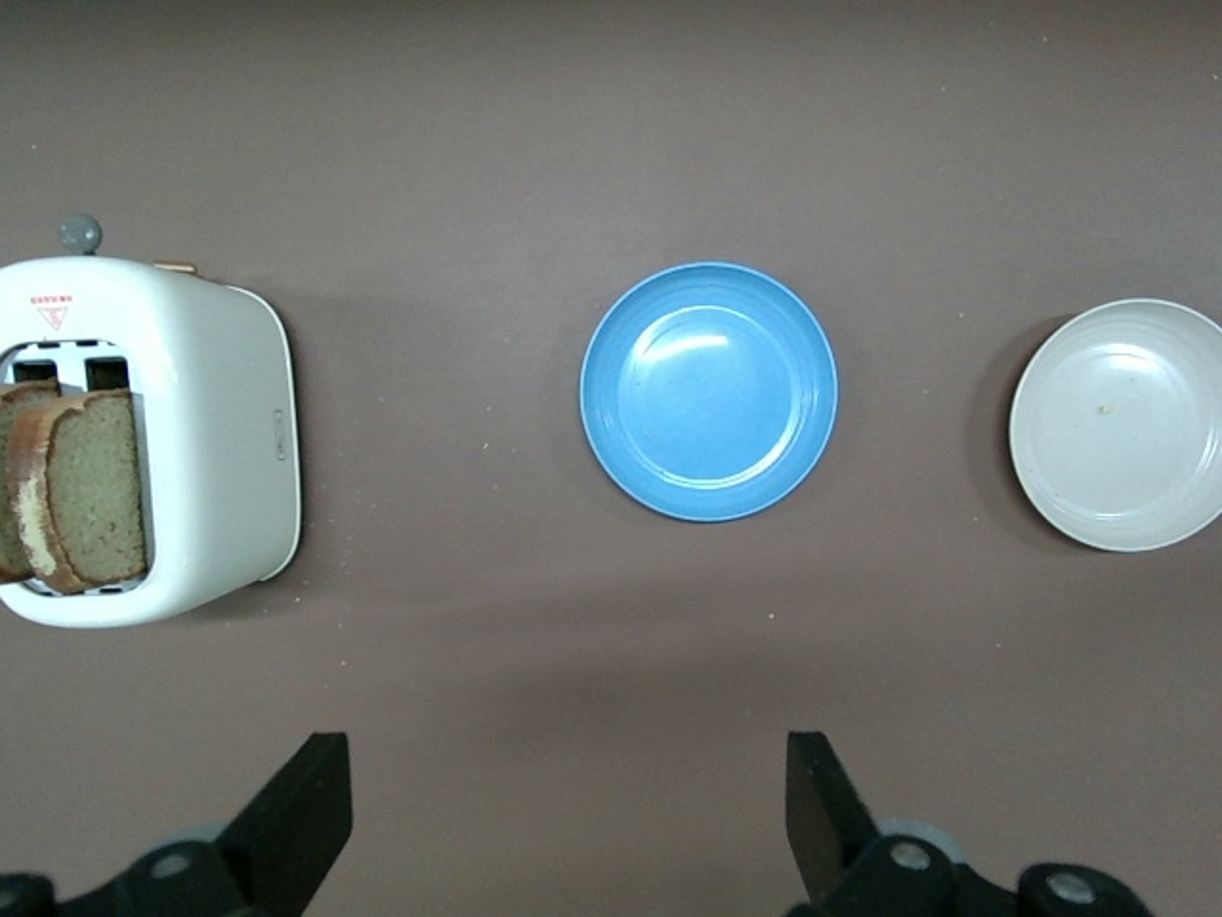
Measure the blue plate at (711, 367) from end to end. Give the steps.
True size: about 19.7 cm
Endpoints: (618, 482), (800, 300)
Apparent size = sqrt((800 - 618)^2 + (482 - 300)^2) = 257 px
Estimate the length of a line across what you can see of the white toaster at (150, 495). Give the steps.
True size: about 21.3 cm
Endpoints: (150, 266), (150, 619)
Apparent size = 619 - 266 = 353 px
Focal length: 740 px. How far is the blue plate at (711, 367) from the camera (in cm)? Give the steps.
Distance from the camera = focal length * true size / apparent size = 740 * 19.7 / 257 = 56.7 cm
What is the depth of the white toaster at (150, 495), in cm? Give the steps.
Distance from the camera = focal length * true size / apparent size = 740 * 21.3 / 353 = 44.7 cm
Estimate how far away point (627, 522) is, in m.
0.60
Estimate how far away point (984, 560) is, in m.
0.60
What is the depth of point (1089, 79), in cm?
57.8
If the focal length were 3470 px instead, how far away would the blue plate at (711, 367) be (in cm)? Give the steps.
Distance from the camera = focal length * true size / apparent size = 3470 * 19.7 / 257 = 266.0 cm
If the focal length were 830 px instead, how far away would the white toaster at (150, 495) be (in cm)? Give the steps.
Distance from the camera = focal length * true size / apparent size = 830 * 21.3 / 353 = 50.1 cm
